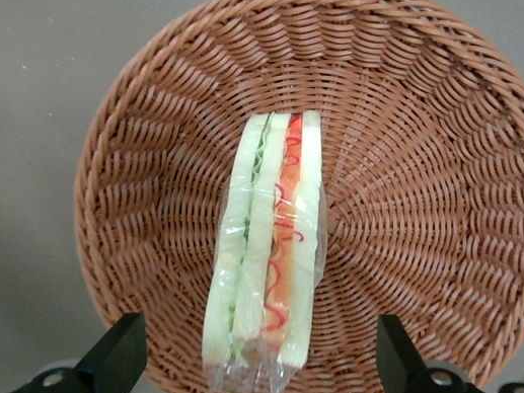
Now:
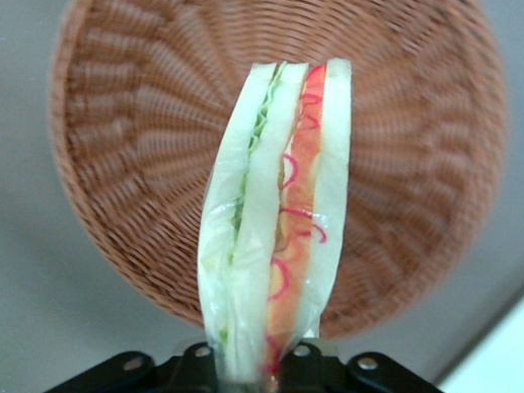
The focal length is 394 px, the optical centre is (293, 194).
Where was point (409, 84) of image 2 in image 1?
[457, 188]
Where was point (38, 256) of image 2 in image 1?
[7, 310]
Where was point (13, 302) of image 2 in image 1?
out of view
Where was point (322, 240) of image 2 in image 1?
moved
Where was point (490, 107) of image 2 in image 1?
out of view
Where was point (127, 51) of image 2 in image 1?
[176, 110]
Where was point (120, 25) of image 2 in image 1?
[176, 85]
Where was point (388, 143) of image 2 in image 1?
[427, 241]
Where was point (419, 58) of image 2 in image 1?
[472, 167]
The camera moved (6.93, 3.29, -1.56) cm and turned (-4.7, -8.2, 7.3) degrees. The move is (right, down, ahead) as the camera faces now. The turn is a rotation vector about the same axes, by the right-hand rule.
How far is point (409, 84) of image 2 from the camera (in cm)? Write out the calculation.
Match in image 1: (457, 188)
Lens distortion: small
With the camera's turn undone = (457, 188) rotated by (4.7, 8.2, -7.3) degrees = (525, 128)
Shift in x = 525 - 409 = 116 px
Pixels from centre = 525 - 293 = 232 px
Depth = (focal length × move right - pixels from centre × move ahead) / shift = (394 × 6.93 - 232 × (-1.56)) / 116 = (2730.42 - (-361.92)) / 116 = 3092.34 / 116 = 26.7 cm
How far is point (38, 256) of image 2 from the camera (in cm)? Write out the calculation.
Match in image 1: (7, 310)
Lens distortion: small
With the camera's turn undone = (7, 310) rotated by (4.7, 8.2, -7.3) degrees = (103, 296)
Shift in x = 103 - 38 = 65 px
Pixels from centre = 103 - 293 = -190 px
Depth = (focal length × move right - pixels from centre × move ahead) / shift = (394 × 6.93 - (-190) × (-1.56)) / 65 = (2730.42 - 296.4) / 65 = 2434.02 / 65 = 37.4 cm
